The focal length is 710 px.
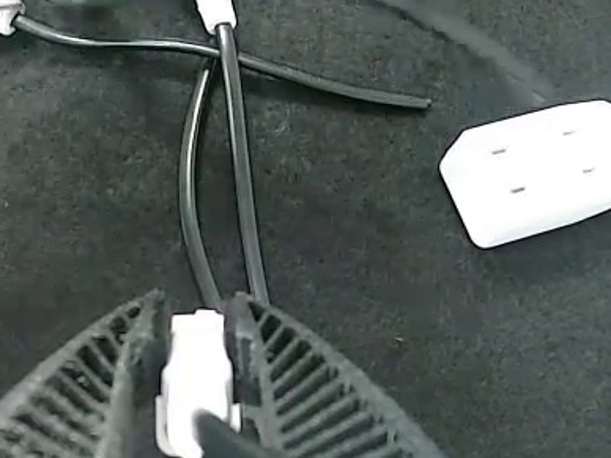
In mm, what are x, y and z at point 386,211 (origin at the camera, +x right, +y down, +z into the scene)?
(23, -5, 207)

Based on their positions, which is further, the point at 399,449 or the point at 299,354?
the point at 299,354

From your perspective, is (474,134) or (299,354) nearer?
(299,354)

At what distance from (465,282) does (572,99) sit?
0.069 m

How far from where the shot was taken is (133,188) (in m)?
0.204

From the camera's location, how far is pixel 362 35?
0.228m

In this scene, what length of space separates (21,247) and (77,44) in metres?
0.066

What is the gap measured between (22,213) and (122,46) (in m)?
0.060

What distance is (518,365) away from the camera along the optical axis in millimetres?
195

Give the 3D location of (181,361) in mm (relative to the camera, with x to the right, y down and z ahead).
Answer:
(-21, 23, 123)

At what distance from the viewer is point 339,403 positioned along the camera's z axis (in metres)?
0.106

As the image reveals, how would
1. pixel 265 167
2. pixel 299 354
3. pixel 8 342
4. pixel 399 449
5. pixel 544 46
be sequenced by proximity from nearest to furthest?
pixel 399 449, pixel 299 354, pixel 8 342, pixel 265 167, pixel 544 46

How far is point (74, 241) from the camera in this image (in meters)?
0.198

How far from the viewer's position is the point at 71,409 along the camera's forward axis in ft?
0.325

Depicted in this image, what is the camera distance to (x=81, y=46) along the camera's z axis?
8.51 inches

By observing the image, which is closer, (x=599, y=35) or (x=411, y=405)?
(x=411, y=405)

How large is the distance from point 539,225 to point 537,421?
5.1cm

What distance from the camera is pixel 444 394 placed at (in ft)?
0.625

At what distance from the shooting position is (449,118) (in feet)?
0.719

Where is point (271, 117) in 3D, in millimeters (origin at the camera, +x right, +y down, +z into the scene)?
(-10, -34, 216)

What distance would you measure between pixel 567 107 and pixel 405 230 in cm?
5.6

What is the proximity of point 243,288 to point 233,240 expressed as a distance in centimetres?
1.5

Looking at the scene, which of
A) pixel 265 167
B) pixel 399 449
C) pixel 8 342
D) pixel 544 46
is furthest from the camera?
pixel 544 46
